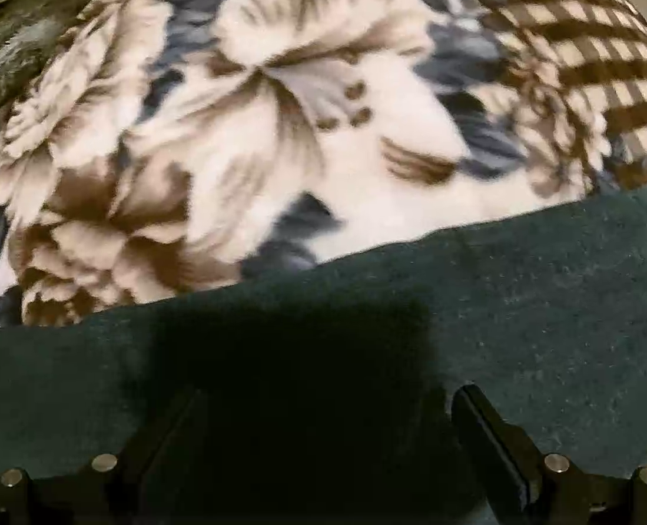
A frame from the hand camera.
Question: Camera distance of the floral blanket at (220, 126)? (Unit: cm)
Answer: ~15.2 cm

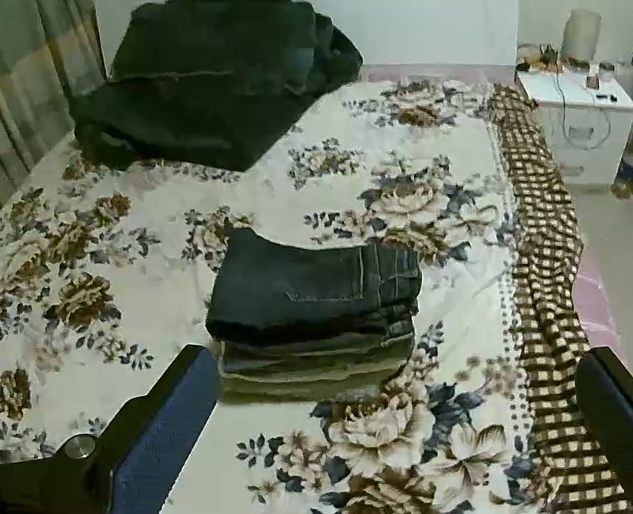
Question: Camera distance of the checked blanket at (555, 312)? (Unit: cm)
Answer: ~79.3 cm

